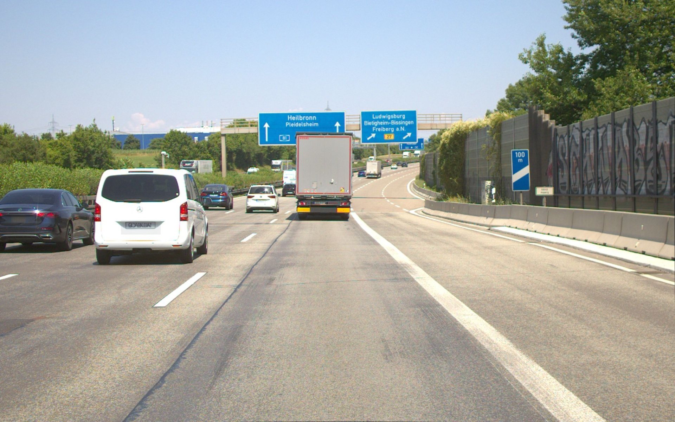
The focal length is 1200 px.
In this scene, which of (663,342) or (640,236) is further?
(640,236)

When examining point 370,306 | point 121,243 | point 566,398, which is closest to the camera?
point 566,398

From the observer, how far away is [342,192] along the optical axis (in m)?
53.4

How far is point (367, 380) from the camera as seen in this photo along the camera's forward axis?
9.50 m

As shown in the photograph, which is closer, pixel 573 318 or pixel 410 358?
pixel 410 358

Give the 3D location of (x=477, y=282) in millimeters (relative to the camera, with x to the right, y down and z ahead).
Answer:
(2248, 1185, 19055)

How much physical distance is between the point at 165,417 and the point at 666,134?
73.6 feet

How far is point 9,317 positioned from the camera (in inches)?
558

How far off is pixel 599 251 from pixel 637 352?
1585 cm

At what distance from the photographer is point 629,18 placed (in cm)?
4201

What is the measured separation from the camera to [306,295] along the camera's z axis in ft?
55.3

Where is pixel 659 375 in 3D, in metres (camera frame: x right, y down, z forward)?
(2.67, 1.38, 9.91)

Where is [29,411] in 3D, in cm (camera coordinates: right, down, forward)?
(-210, 140, 828)

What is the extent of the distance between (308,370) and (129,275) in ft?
35.5

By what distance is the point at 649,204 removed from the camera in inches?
1183

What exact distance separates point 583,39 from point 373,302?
32.2 m

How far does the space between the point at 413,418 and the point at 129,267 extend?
49.7ft

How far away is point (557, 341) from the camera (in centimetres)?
1207

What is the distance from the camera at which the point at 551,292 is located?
17496 millimetres

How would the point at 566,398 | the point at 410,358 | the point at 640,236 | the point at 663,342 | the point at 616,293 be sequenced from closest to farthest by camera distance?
the point at 566,398, the point at 410,358, the point at 663,342, the point at 616,293, the point at 640,236

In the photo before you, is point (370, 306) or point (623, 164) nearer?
point (370, 306)

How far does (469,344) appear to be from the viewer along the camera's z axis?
11697mm

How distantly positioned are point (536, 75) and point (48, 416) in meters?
39.9
